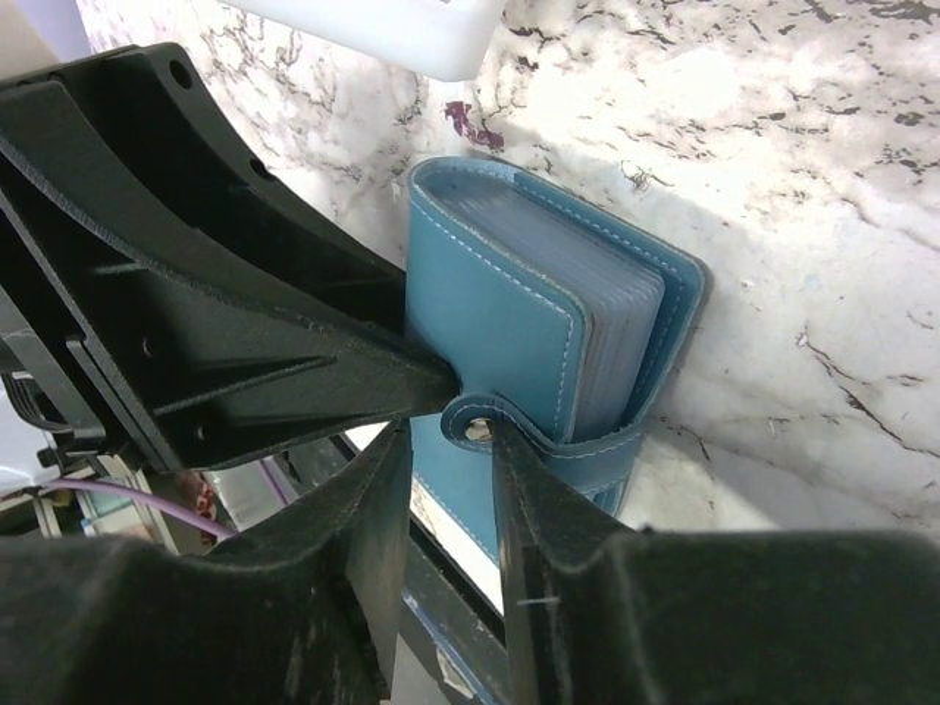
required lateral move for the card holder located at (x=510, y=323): Right.
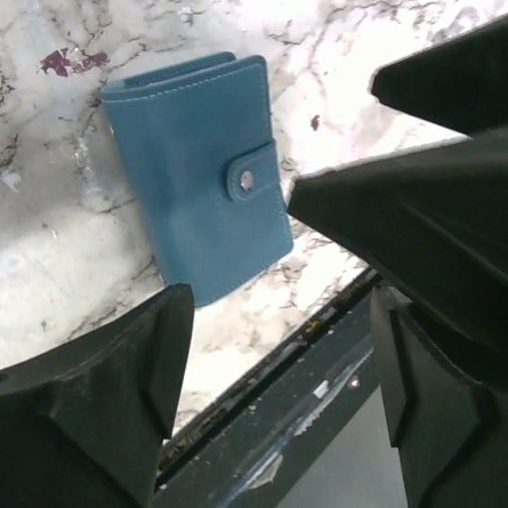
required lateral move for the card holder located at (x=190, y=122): Left.
